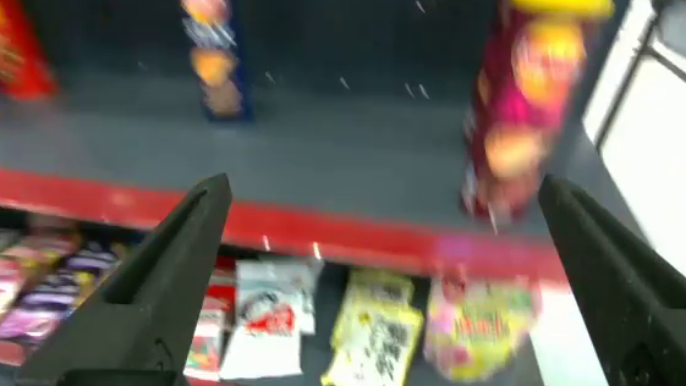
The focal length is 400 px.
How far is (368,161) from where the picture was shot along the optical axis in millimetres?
474

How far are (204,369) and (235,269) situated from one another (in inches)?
8.43

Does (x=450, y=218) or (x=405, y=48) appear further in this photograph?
(x=405, y=48)

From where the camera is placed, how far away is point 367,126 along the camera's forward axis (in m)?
0.551

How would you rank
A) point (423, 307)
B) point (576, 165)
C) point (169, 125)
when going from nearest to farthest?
point (576, 165)
point (169, 125)
point (423, 307)

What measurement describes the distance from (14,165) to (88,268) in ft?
1.577

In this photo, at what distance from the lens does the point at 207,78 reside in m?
0.495

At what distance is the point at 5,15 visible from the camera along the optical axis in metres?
0.554

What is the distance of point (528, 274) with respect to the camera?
368 mm

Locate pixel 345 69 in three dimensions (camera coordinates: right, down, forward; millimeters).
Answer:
(5, -189, 623)

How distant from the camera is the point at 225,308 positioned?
751 millimetres

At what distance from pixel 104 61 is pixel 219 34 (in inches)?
14.36

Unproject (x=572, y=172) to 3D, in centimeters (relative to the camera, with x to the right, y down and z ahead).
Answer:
(26.5, -2.3, 45.7)

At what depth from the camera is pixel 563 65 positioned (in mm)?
285

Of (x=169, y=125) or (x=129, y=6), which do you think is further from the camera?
(x=129, y=6)

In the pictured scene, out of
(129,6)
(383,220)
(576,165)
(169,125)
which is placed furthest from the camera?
(129,6)

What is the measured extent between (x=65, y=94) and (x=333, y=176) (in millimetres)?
472

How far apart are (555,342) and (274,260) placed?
1032mm

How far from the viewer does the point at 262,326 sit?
2.393 ft

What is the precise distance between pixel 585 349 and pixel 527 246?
47.20 inches

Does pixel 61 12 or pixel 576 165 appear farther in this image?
pixel 61 12

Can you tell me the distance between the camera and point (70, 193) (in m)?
0.434

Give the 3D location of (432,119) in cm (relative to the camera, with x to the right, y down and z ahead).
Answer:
(12.8, -10.4, 57.2)
